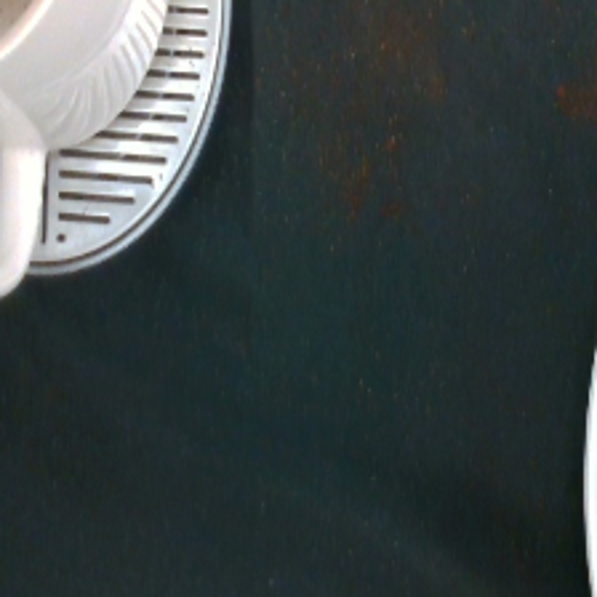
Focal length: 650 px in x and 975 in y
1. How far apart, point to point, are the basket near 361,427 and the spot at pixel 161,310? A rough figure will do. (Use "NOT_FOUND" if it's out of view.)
NOT_FOUND
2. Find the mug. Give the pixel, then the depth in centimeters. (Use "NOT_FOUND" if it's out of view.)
46,59, 19 centimeters
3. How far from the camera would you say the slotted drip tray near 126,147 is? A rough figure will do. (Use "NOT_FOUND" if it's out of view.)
26 centimeters
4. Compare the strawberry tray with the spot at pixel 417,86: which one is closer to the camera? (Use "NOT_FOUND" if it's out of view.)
NOT_FOUND
